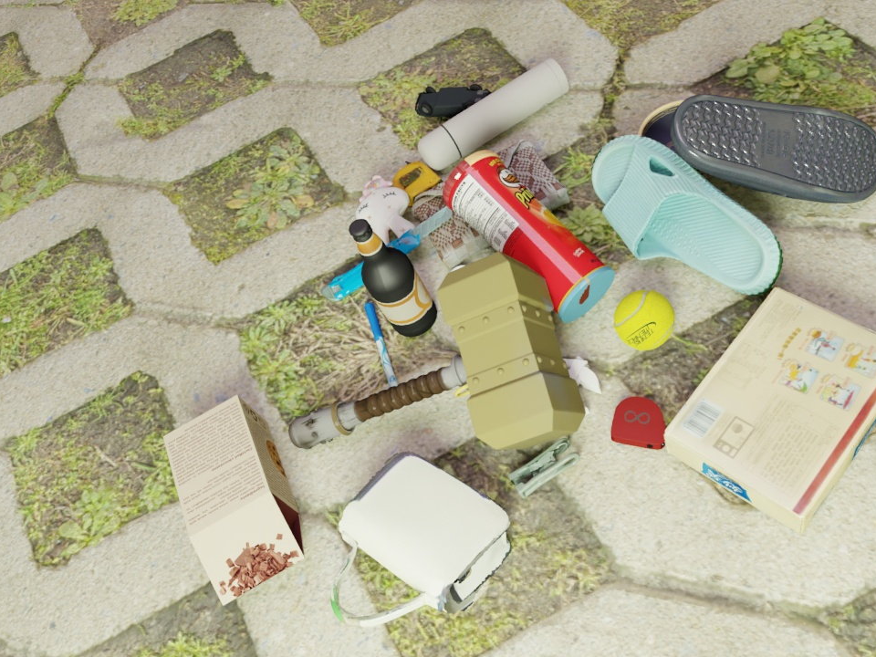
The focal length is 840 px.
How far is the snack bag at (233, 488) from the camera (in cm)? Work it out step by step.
Edge pixels: (204, 412), (264, 580)
Real size across the view ~ 19.5 cm
Apparent size = sqrt((264 - 204)**2 + (580 - 412)**2) = 178 px
Distance from the camera = focal length * real size / apparent size = 840 * 19.5 / 178 = 92.0 cm
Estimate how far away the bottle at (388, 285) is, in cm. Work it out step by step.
Edge pixels: (356, 219), (422, 334)
Real size across the view ~ 15.2 cm
Apparent size = sqrt((422 - 356)**2 + (334 - 219)**2) = 133 px
Distance from the camera = focal length * real size / apparent size = 840 * 15.2 / 133 = 96.0 cm
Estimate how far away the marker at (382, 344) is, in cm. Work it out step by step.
Edge pixels: (367, 301), (394, 386)
Real size across the view ~ 10.8 cm
Apparent size = sqrt((394 - 367)**2 + (386 - 301)**2) = 89 px
Distance from the camera = focal length * real size / apparent size = 840 * 10.8 / 89 = 101.9 cm
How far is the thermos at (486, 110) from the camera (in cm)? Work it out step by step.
Edge pixels: (422, 161), (563, 70)
Real size across the view ~ 23.1 cm
Apparent size = sqrt((563 - 422)**2 + (161 - 70)**2) = 168 px
Distance from the camera = focal length * real size / apparent size = 840 * 23.1 / 168 = 115.5 cm
